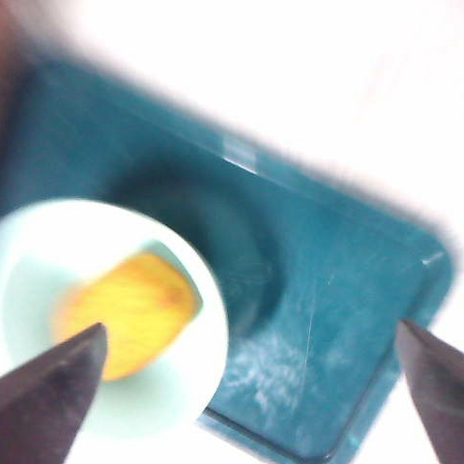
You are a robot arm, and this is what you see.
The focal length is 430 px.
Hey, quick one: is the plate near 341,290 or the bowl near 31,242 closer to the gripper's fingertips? The plate
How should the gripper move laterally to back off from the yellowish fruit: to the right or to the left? Right
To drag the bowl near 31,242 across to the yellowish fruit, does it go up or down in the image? Down
